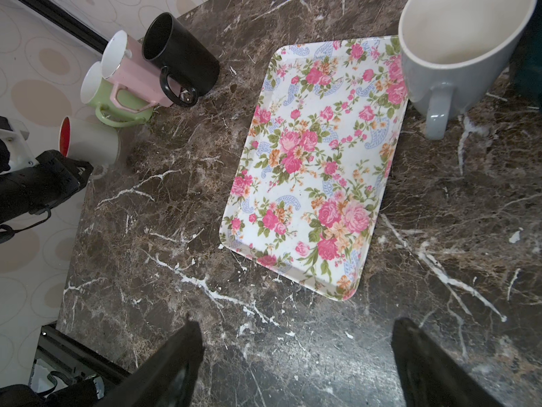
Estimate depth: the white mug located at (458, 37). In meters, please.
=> Depth: 0.199 meters.
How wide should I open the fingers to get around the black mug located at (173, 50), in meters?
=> That'd be about 0.088 meters.
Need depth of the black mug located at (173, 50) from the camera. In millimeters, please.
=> It's about 356 millimeters away.
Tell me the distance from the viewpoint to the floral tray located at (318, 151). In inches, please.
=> The depth is 11.9 inches.
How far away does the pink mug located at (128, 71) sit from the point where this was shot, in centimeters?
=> 38.5 centimeters.
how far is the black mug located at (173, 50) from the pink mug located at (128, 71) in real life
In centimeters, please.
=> roughly 9.9 centimeters
